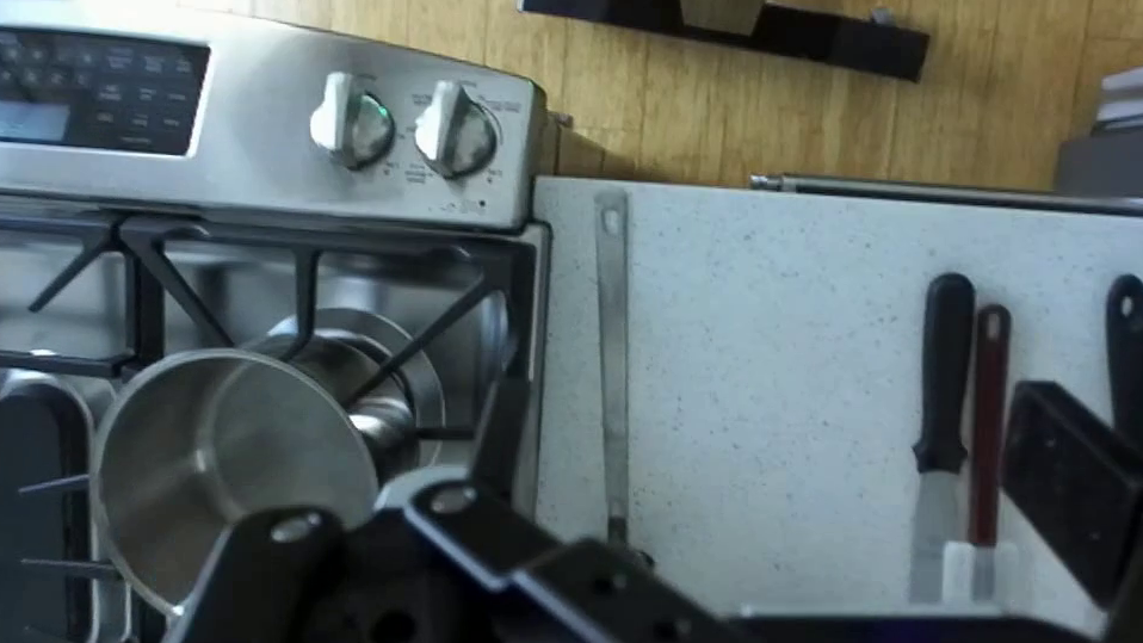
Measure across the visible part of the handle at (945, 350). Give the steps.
Actual size ~ 13.2 cm
Edges: (939, 470), (950, 273)
Apparent size = sqrt((950 - 939)**2 + (470 - 273)**2) = 197 px
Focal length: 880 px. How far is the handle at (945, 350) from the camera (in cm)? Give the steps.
Distance from the camera = focal length * actual size / apparent size = 880 * 13.2 / 197 = 59.0 cm
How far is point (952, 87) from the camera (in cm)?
157.3
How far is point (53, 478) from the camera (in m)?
0.641
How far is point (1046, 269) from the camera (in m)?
0.572
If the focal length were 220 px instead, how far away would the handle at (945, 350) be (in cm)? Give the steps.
Distance from the camera = focal length * actual size / apparent size = 220 * 13.2 / 197 = 14.7 cm
